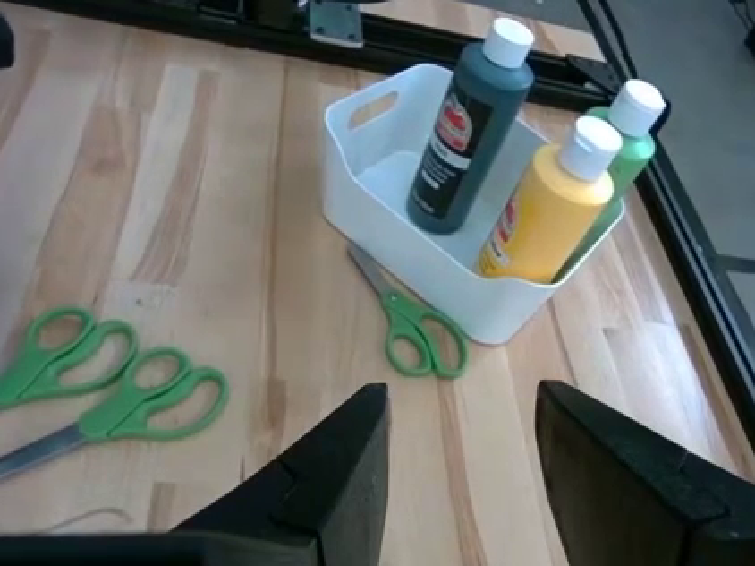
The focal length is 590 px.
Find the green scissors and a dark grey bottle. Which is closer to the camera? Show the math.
Green scissors: at (25, 382), depth ≈ 30.7 cm
Dark grey bottle: at (491, 83), depth ≈ 35.6 cm
Comparison: 30.7 < 35.6
Closer: green scissors
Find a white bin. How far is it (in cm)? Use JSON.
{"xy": [373, 151], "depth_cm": 47.0}
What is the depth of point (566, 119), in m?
0.62
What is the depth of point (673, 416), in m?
0.43
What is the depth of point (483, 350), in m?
0.41
